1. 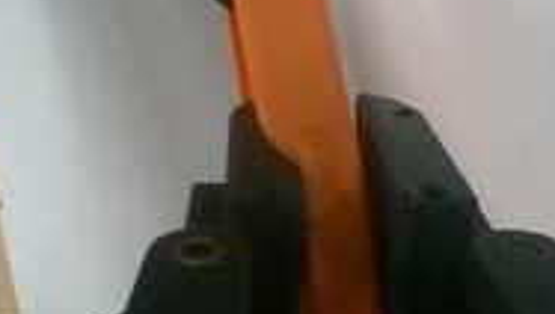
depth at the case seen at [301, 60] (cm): 7.8
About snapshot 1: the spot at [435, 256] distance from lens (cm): 7.3
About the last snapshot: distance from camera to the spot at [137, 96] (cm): 20.4
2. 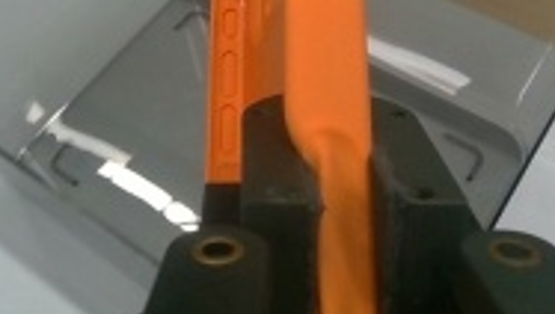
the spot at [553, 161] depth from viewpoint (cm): 31.7
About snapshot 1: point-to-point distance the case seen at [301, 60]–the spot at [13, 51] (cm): 17.6
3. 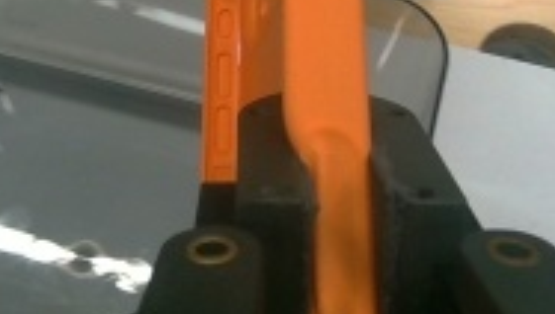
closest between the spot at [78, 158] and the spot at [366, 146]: spot at [366, 146]
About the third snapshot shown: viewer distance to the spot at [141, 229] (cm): 26.7
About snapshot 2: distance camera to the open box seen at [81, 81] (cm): 36.5
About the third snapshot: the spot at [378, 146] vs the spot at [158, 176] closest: spot at [378, 146]
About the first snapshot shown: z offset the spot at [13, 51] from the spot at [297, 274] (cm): 14.9
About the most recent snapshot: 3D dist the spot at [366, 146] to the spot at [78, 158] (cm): 21.9
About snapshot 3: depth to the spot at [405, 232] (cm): 7.5
